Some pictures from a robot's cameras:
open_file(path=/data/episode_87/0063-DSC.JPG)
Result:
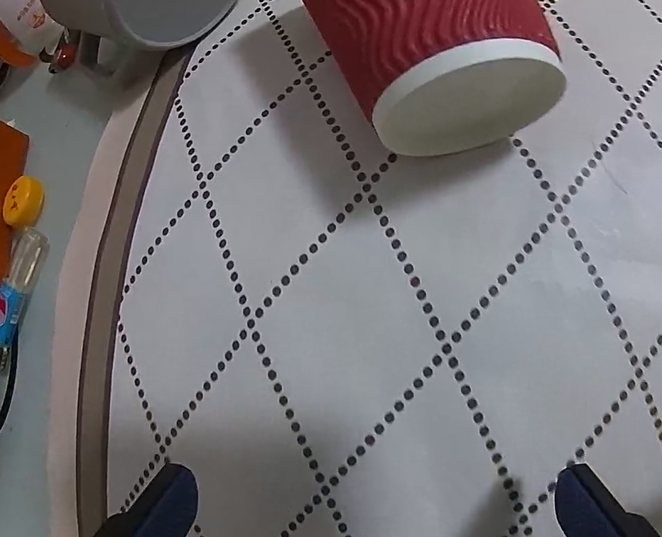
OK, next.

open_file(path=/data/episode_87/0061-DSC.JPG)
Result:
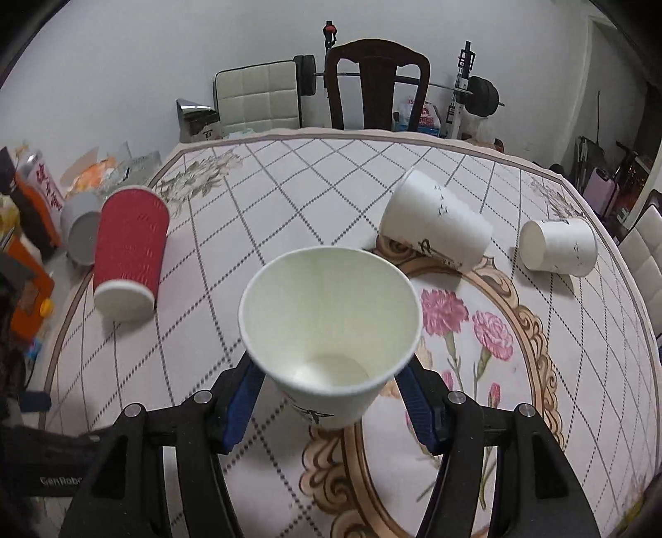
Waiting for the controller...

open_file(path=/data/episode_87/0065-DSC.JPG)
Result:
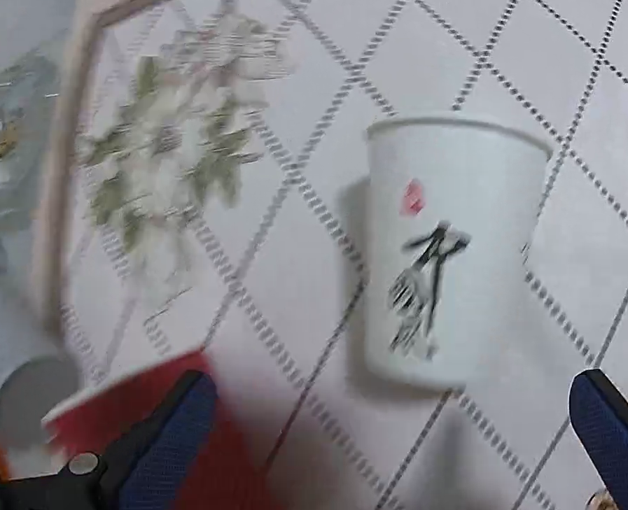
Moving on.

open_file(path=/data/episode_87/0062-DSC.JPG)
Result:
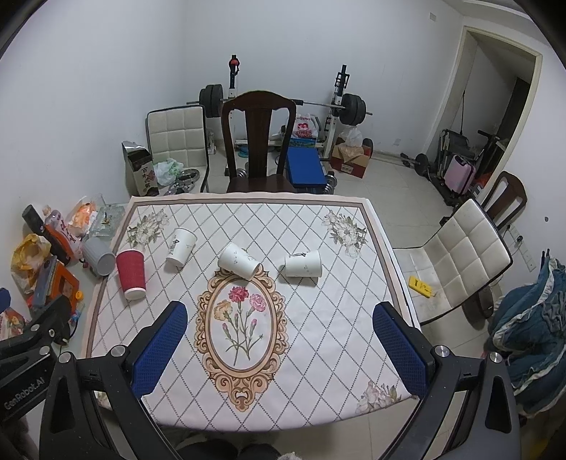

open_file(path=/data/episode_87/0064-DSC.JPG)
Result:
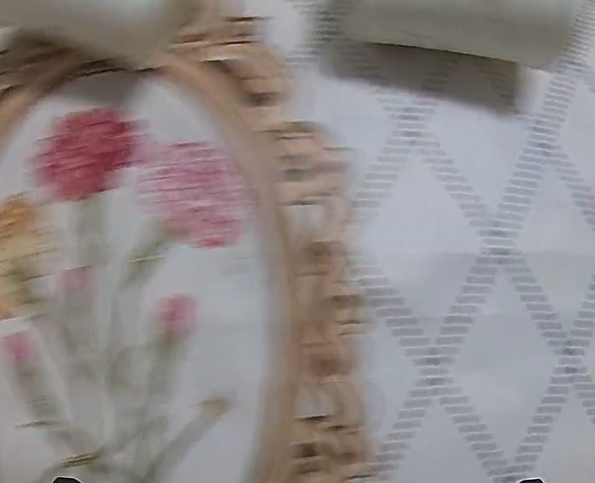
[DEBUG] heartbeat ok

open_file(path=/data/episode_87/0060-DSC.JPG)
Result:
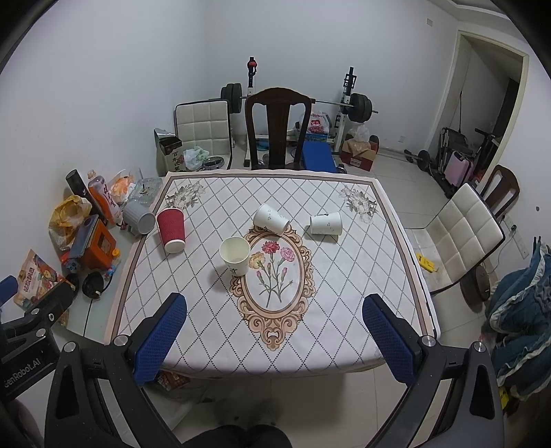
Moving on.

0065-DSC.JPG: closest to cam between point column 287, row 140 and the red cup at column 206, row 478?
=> red cup at column 206, row 478
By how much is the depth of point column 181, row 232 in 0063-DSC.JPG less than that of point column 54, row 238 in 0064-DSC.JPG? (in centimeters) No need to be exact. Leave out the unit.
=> 3
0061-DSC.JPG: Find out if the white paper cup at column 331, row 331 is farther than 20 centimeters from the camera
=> No.
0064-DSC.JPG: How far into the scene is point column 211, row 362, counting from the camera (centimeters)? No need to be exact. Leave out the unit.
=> 19
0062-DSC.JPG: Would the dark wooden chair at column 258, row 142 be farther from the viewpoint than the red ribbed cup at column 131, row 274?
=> Yes.
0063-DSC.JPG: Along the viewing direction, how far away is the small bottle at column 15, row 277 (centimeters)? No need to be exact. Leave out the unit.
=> 19
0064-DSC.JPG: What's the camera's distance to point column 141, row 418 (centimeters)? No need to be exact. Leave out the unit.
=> 19
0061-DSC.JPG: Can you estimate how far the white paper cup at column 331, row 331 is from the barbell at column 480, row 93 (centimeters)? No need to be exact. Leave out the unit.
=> 200
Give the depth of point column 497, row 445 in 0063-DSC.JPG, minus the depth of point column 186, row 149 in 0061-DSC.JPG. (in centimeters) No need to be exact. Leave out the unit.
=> -29
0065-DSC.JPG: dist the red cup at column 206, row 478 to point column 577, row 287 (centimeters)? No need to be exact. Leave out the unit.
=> 19
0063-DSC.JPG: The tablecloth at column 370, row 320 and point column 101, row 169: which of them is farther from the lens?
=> point column 101, row 169
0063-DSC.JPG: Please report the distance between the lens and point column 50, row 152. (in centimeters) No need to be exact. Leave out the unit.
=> 22
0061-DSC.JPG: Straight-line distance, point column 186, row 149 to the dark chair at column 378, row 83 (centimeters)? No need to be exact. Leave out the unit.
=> 79
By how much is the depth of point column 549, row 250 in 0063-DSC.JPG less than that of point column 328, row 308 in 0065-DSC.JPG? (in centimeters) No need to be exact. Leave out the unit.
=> 8
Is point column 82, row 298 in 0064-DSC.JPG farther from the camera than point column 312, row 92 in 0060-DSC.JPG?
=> No.
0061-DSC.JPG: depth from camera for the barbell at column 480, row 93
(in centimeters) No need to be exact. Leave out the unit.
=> 119
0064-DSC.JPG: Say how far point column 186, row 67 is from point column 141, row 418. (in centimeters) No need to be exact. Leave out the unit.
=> 15
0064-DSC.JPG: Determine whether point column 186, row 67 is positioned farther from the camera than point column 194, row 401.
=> Yes.
